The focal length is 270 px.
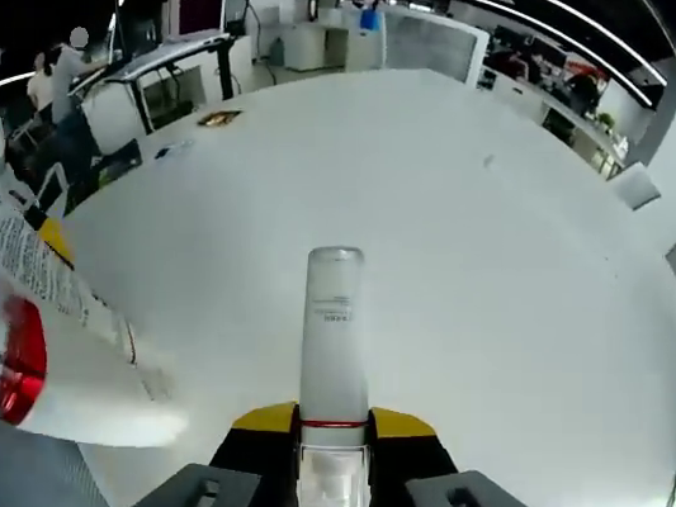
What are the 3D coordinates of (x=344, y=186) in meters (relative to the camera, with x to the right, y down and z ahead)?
(0.007, -0.069, 0.270)

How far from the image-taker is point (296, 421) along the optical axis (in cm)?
8.3

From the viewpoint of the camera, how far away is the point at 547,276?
225 millimetres

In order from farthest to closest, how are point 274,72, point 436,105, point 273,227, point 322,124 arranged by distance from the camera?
point 274,72 > point 436,105 > point 322,124 > point 273,227

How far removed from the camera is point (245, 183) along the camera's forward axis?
266 mm

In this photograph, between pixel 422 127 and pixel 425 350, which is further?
pixel 422 127

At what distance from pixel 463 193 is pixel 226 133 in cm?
33.0

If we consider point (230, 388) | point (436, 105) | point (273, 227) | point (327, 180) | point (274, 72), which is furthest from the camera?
point (274, 72)

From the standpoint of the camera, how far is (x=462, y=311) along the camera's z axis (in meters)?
0.192

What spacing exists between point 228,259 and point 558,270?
34.6 centimetres

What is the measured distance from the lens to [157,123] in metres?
1.823

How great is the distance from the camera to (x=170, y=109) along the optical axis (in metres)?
1.947

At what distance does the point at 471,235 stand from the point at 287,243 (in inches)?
6.99

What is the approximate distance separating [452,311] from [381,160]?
0.201 m

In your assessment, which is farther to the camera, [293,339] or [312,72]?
[312,72]

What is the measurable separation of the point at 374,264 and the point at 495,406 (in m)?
0.147

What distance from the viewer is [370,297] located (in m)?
0.194

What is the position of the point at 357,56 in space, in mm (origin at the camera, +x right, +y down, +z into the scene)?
(203, -2106, 2270)

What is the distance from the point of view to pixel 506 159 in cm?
37.9

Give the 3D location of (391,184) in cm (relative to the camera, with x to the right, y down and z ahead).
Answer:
(5.7, -7.6, 28.1)

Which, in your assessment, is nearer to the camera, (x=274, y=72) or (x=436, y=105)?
(x=436, y=105)

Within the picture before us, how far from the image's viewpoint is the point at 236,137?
0.331 m

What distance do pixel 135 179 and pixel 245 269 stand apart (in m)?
0.244
